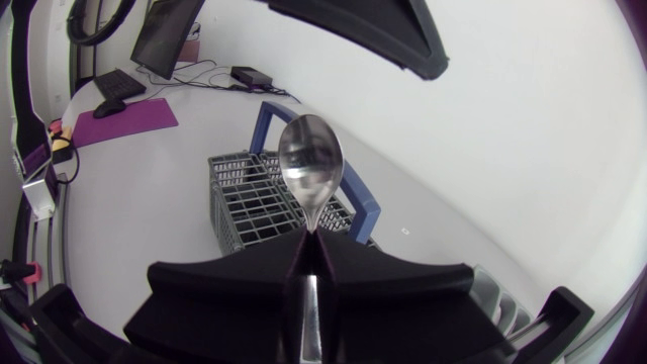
viewer distance to point (162, 52) (cm) = 70.1
viewer distance to point (289, 147) (cm) = 9.5
viewer distance to point (353, 117) (cm) = 84.9
viewer distance to point (174, 234) (cm) = 30.5
viewer distance to point (426, 241) (cm) = 46.9
viewer distance to point (293, 210) (cm) = 26.3
